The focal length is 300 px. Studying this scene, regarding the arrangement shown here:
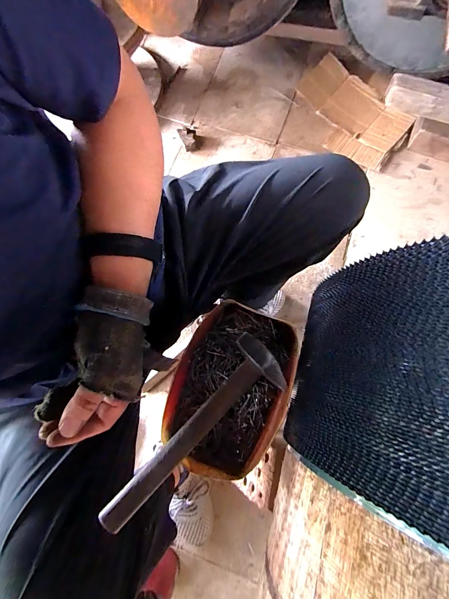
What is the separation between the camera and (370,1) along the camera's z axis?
0.788 m

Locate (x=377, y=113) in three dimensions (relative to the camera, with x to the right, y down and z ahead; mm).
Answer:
(508, -613, 954)

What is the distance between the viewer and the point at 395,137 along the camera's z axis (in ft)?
3.011

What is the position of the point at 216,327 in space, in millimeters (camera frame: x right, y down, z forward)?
(-10, 39, 407)

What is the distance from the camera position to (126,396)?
0.299 metres

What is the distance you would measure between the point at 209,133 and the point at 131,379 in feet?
3.110

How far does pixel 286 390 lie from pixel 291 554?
6.26 inches

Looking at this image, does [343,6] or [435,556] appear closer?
[435,556]

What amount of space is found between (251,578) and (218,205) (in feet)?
2.696

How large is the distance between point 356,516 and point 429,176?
1.034m

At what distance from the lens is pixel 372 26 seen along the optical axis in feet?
2.735

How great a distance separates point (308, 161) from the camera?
1.430 feet

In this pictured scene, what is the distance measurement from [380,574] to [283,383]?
183 mm

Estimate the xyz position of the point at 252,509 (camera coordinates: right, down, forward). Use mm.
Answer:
(71, 516, 729)

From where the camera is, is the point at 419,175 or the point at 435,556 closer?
the point at 435,556

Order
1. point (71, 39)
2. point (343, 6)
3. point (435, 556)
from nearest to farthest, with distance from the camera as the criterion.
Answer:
point (435, 556) → point (71, 39) → point (343, 6)

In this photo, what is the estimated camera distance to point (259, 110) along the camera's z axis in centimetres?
101.1

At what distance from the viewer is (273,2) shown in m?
0.861

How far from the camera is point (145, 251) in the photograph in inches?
12.00

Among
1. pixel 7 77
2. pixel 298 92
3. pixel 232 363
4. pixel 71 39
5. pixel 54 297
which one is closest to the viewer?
pixel 7 77

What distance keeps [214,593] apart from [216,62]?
158.5 cm

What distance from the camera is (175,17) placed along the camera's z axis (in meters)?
0.690

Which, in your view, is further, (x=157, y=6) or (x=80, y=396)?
(x=157, y=6)
